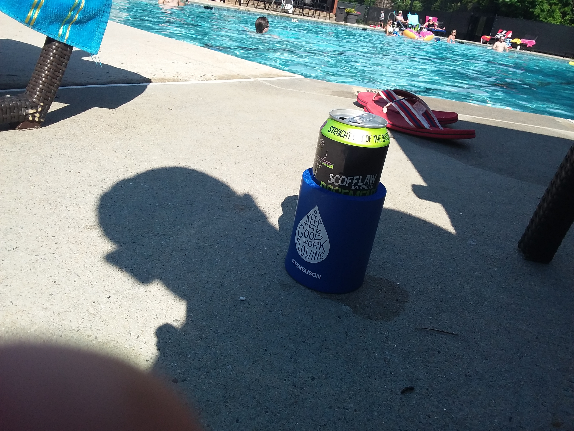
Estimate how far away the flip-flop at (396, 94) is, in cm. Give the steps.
Opposite edges: (357, 94), (458, 115)
Actual size: about 29.2 cm
Size in pixels = sqrt((458 - 357)^2 + (115 - 94)^2) = 103 px
Focal length: about 450 px
Distance from the camera = focal length * actual size / size in pixels = 450 * 29.2 / 103 = 127.6 cm
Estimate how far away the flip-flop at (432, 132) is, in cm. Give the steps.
Opposite edges: (366, 104), (475, 132)
Actual size: about 27.9 cm
Size in pixels = sqrt((475 - 366)^2 + (132 - 104)^2) = 113 px
Distance from the camera = focal length * actual size / size in pixels = 450 * 27.9 / 113 = 111.1 cm
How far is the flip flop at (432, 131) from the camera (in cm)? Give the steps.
Opposite edges: (365, 105), (475, 135)
Actual size: about 28.2 cm
Size in pixels = sqrt((475 - 365)^2 + (135 - 105)^2) = 114 px
Distance from the camera = focal length * actual size / size in pixels = 450 * 28.2 / 114 = 111.3 cm
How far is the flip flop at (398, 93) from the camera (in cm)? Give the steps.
Opposite edges: (357, 95), (458, 115)
Actual size: about 29.2 cm
Size in pixels = sqrt((458 - 357)^2 + (115 - 95)^2) = 103 px
Distance from the camera = focal length * actual size / size in pixels = 450 * 29.2 / 103 = 127.6 cm
